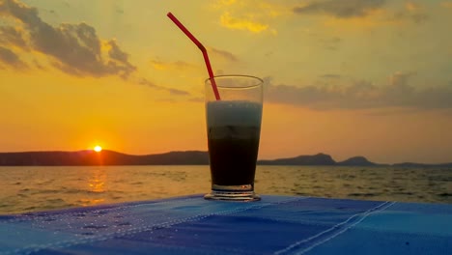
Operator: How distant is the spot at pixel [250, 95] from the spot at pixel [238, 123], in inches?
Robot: 1.5 in
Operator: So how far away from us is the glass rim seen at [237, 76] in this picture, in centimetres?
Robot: 83.5 cm
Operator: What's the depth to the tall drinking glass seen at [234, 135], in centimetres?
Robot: 83.0 cm
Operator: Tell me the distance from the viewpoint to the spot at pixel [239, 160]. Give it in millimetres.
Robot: 821 mm
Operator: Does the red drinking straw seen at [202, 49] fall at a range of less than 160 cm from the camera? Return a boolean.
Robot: True
